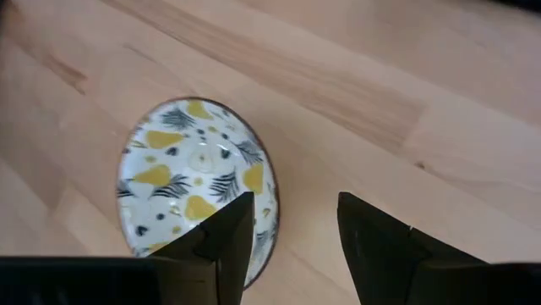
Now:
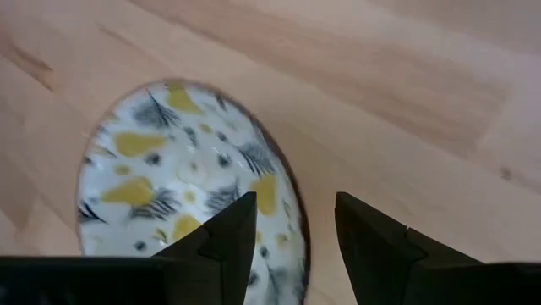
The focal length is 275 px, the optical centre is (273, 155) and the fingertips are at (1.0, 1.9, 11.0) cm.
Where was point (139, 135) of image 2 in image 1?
[165, 134]
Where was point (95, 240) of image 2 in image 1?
[129, 210]
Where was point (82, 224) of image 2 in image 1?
[119, 198]
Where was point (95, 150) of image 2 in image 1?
[133, 144]
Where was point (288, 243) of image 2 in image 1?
[270, 214]
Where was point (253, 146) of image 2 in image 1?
[247, 144]
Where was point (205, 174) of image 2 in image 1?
[211, 164]
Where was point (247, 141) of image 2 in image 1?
[243, 139]
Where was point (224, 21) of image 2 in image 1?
[226, 47]
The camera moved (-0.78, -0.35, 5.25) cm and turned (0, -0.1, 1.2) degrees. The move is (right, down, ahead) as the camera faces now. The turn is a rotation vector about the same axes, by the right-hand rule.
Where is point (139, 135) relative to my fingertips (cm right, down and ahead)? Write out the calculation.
Same point in image 1: (165, 134)
Lens distortion: small
Corrected for the turn = (165, 134) rotated by (0, 0.1, -1.2) degrees = (165, 136)
Parallax in x = 165 - 139 = 26 px
Pixels from centre = 165 - 273 = -108 px
Depth = (focal length * move right - pixels from centre * move ahead) / parallax = (275 * (-0.78) - (-108) * 5.25) / 26 = (-214.5 - (-567)) / 26 = 352.5 / 26 = 13.6 cm
Right of the camera = (x - centre x) * depth / focal length = (139 - 273) * 13.6 / 275 = -6.6 cm
Down from the camera = (y - centre y) * depth / focal length = (135 - 155) * 13.6 / 275 = -1.0 cm
Offset = (right, down, depth) - fingertips = (-6.6, -1.0, 13.6) - (1.0, 1.9, 11.0) = (-7.6, -2.9, 2.6) cm
Between the fingers? no
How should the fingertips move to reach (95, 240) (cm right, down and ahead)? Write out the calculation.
Same point in image 1: (129, 210)
Lens distortion: small
Corrected for the turn = (129, 210) rotated by (0, 0.1, -1.2) degrees = (131, 213)
Parallax in x = 131 - 95 = 36 px
Pixels from centre = 131 - 273 = -142 px
Depth = (focal length * move right - pixels from centre * move ahead) / parallax = (275 * (-0.78) - (-142) * 5.25) / 36 = (-214.5 - (-745.5)) / 36 = 531 / 36 = 14.8 cm
Right of the camera = (x - centre x) * depth / focal length = (95 - 273) * 14.8 / 275 = -9.6 cm
Down from the camera = (y - centre y) * depth / focal length = (240 - 155) * 14.8 / 275 = 4.6 cm
Offset = (right, down, depth) - fingertips = (-9.6, 4.6, 14.8) - (1.0, 1.9, 11.0) = (-10.6, 2.7, 3.8) cm
Between the fingers? no
